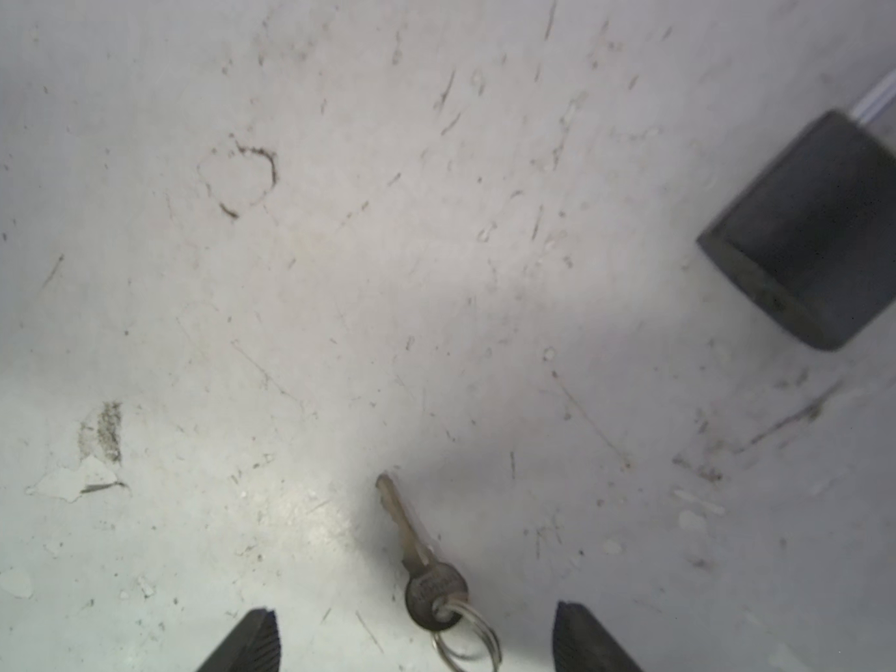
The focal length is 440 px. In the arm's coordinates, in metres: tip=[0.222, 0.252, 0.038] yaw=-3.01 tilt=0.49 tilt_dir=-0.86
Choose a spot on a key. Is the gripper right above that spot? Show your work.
Key: pixel (434, 581)
Spot straight below the gripper: (427, 583)
Offset right in the image ~ 0.002 m
Offset up in the image ~ 0.000 m
Image right, in the arm's axes = (cos(yaw), sin(yaw)) = (cos(-3.01), sin(-3.01)) = (-0.991, -0.131)
Image up, in the arm's axes = (-sin(yaw), cos(yaw)) = (0.131, -0.991)
Move = offset right * image right + offset up * image up = 0.002 * (-0.991, -0.131) + 0.000 * (0.131, -0.991) = (-0.002, 0.000) m
Target = tip + move = (0.222, 0.252) + (-0.002, 0.000) = (0.220, 0.252) m
Length of the move = sqrt((-0.002)**2 + 0.000**2) = 0.002 m
Lined up (within 0.02 m)? 0.002 < 0.02, so yes
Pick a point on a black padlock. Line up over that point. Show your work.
Black padlock: pixel (837, 226)
Spot straight below the gripper: (427, 583)
Offset right in the image ~ 0.080 m
Offset up in the image ~ 0.076 m
Image right, in the arm's axes = (cos(yaw), sin(yaw)) = (cos(-3.01), sin(-3.01)) = (-0.991, -0.131)
Image up, in the arm's axes = (-sin(yaw), cos(yaw)) = (0.131, -0.991)
Move = offset right * image right + offset up * image up = 0.080 * (-0.991, -0.131) + 0.076 * (0.131, -0.991) = (-0.069, -0.086) m
Target = tip + move = (0.222, 0.252) + (-0.069, -0.086) = (0.153, 0.166) m
Length of the move = sqrt((-0.069)**2 + (-0.086)**2) = 0.110 m
Lined up before moving (within 0.02 m)? 0.110 >= 0.02, so no
